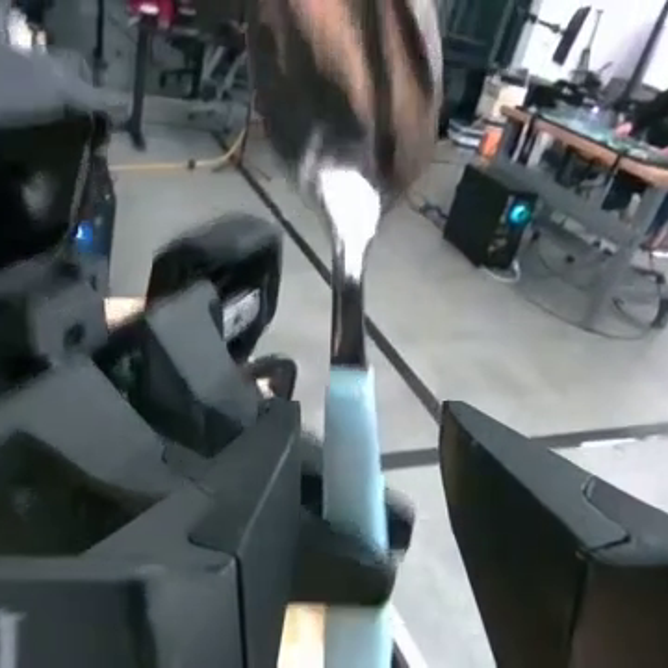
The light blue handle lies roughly one centimetre from the fingertips.
